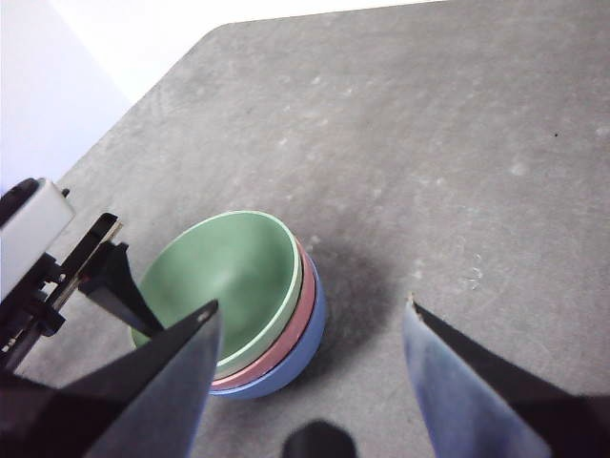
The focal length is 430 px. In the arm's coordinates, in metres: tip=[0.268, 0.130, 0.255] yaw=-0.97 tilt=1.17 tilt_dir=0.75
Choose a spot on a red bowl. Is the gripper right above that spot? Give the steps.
Red bowl: at (291, 336)
Going straight down, the gripper lands: below the picture
Offset right in the picture: about -0.070 m
Offset up in the picture: about 0.091 m
Picture right, in the arm's axes = (cos(yaw), sin(yaw)) = (cos(-0.97), sin(-0.97)) = (0.565, -0.825)
Picture up, in the arm's axes = (-sin(yaw), cos(yaw)) = (0.825, 0.565)
Move = offset right * picture right + offset up * picture up = -0.070 * (0.565, -0.825) + 0.091 * (0.825, 0.565) = (0.036, 0.109) m
Goal = tip + move = (0.268, 0.130) + (0.036, 0.109) = (0.304, 0.239) m
Length of the move = sqrt(0.036^2 + 0.109^2) = 0.115 m
Lined up (within 0.02 m)? 0.115 >= 0.02, so no
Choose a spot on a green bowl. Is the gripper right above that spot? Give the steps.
Green bowl: at (228, 273)
Going straight down, the gripper lands: below the picture
Offset right in the picture: about -0.149 m
Offset up in the picture: about 0.188 m
Picture right, in the arm's axes = (cos(yaw), sin(yaw)) = (cos(-0.97), sin(-0.97)) = (0.565, -0.825)
Picture up, in the arm's axes = (-sin(yaw), cos(yaw)) = (0.825, 0.565)
Move = offset right * picture right + offset up * picture up = -0.149 * (0.565, -0.825) + 0.188 * (0.825, 0.565) = (0.071, 0.229) m
Goal = tip + move = (0.268, 0.130) + (0.071, 0.229) = (0.339, 0.359) m
Length of the move = sqrt(0.071^2 + 0.229^2) = 0.240 m
Lined up (within 0.02 m)? 0.240 >= 0.02, so no
